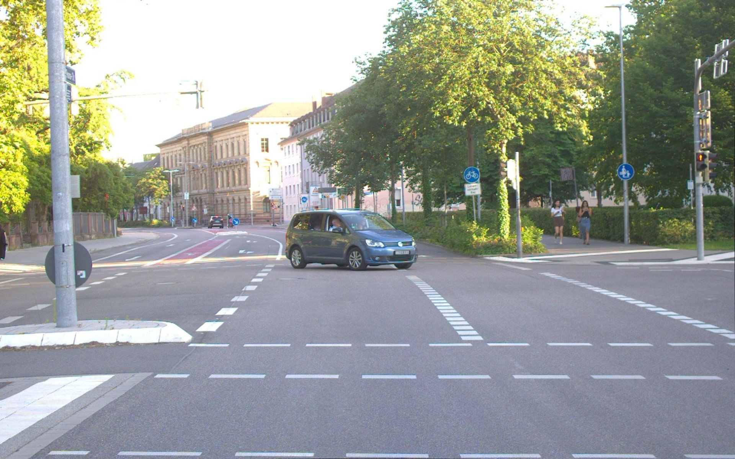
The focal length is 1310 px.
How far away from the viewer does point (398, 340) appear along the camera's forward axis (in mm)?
15796

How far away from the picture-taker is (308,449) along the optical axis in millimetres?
8419

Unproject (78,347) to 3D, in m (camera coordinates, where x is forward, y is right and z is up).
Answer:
(15.35, -3.35, -1.42)

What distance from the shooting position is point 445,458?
8.21 m

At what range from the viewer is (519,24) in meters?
40.5

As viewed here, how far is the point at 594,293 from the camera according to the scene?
933 inches

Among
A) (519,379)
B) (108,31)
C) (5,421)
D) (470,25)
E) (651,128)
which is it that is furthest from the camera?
(651,128)

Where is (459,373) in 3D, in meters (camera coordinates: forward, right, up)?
(12.49, 0.90, -1.41)

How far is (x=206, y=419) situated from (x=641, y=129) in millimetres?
44540

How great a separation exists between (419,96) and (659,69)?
880cm

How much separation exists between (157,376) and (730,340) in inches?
284

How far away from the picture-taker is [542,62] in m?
41.2

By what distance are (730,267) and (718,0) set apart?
17.9 metres

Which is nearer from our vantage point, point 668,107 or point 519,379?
point 519,379

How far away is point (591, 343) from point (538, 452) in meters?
7.29

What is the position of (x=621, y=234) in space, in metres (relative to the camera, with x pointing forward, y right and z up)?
(52.29, 10.23, -0.38)

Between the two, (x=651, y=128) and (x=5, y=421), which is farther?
(x=651, y=128)

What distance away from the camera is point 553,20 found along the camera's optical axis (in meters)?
43.8

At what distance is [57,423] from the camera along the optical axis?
9405 mm

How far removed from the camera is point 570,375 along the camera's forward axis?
12.4 metres

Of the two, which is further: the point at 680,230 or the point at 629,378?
the point at 680,230

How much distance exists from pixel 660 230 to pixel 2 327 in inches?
1230

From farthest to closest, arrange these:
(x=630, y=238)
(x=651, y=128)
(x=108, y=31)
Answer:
(x=630, y=238)
(x=651, y=128)
(x=108, y=31)
